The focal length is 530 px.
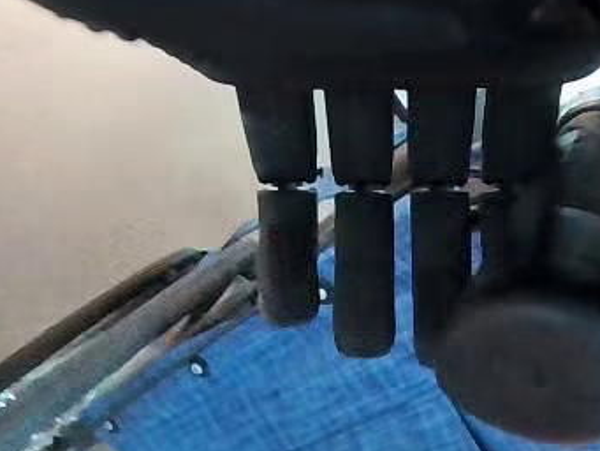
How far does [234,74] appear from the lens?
8.1cm

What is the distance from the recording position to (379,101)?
0.102 meters

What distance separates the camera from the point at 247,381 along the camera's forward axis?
1.208 ft

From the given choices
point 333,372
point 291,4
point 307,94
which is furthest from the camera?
point 333,372

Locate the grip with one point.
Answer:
(539,362)

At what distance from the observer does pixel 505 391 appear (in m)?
0.063

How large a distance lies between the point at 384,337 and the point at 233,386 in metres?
0.277

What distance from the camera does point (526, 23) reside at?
6.0 centimetres

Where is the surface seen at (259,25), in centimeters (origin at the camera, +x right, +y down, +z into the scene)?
(-0.4, -2.4, 6.8)

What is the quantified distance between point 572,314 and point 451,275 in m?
0.046

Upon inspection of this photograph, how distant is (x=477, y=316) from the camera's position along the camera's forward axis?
0.063 meters

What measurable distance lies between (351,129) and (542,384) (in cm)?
6.4

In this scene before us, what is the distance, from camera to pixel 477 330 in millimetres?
63

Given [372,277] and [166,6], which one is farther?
[372,277]

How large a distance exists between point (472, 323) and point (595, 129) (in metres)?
0.038

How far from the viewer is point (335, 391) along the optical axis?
342mm

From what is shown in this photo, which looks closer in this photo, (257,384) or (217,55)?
(217,55)

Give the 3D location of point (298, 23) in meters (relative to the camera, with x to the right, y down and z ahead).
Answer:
(0.000, -0.024, 0.067)
